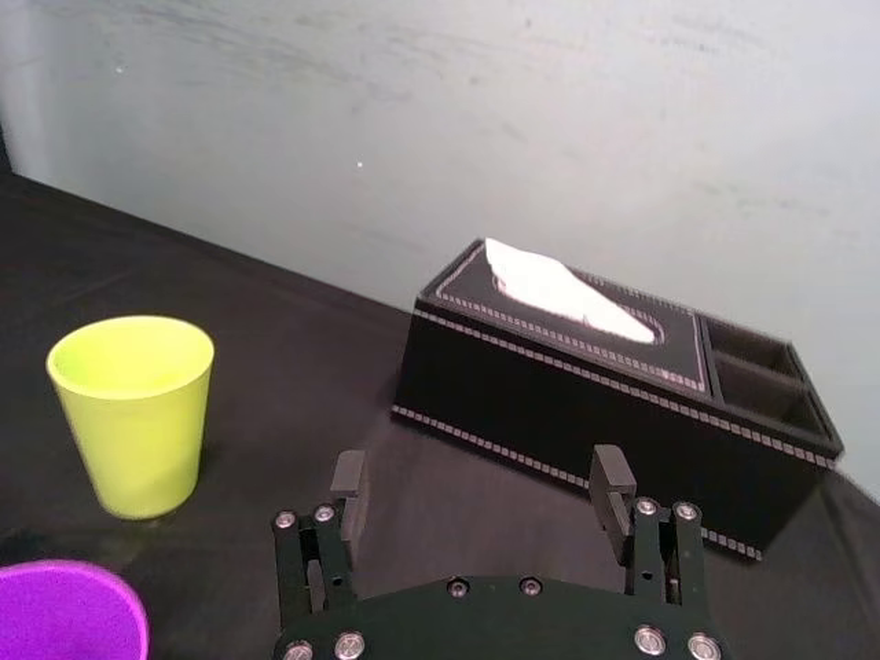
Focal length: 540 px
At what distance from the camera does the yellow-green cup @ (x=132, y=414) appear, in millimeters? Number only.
218

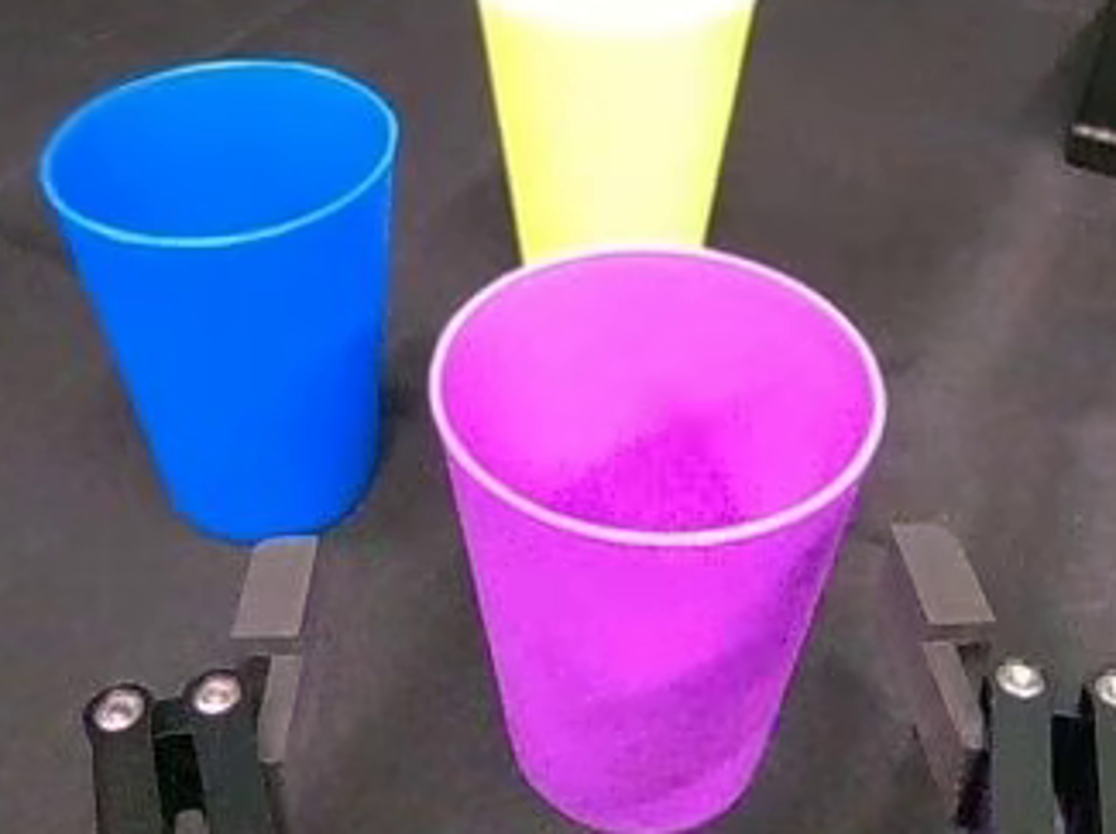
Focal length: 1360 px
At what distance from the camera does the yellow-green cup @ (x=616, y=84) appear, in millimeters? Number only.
284

